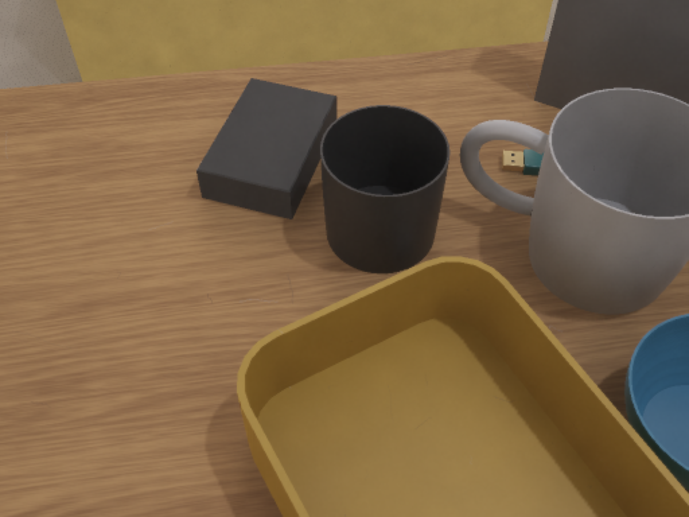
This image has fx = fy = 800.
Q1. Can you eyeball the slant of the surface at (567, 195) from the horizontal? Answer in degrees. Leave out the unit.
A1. 90

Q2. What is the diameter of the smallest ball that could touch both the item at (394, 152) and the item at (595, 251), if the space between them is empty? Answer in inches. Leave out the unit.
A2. 0.5

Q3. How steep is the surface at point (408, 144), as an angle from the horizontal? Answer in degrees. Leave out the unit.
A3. 88

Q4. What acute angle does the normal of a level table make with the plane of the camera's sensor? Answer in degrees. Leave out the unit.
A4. 52

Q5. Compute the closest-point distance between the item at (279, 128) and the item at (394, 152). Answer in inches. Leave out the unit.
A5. 0.7

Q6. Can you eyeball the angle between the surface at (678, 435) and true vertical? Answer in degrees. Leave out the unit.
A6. 90

